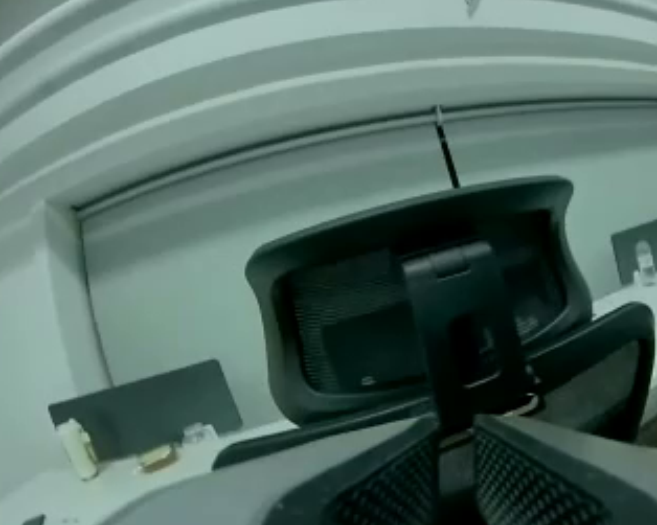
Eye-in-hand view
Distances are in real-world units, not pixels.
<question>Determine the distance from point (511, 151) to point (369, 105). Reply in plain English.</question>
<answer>A string stretched from point (511, 151) to point (369, 105) would measure 68.2 cm.</answer>
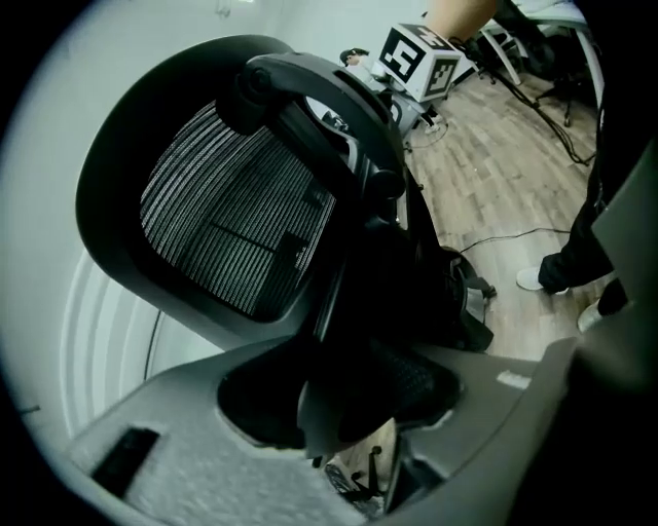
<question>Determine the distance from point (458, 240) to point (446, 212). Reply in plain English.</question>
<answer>A string stretched from point (458, 240) to point (446, 212) would measure 31.6 cm.</answer>
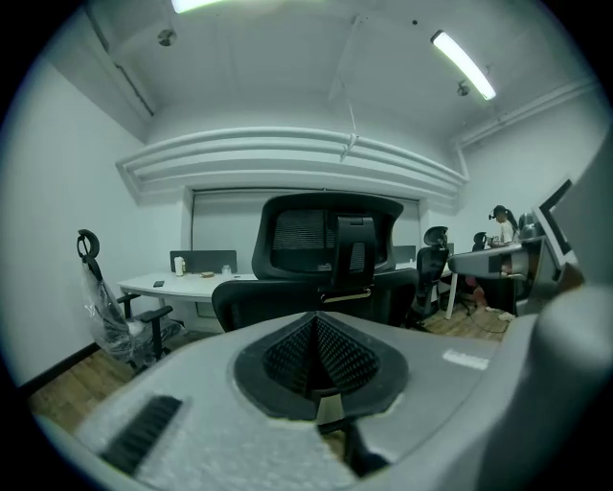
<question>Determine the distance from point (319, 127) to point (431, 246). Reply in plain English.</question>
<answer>A string stretched from point (319, 127) to point (431, 246) would measure 183.7 cm.</answer>
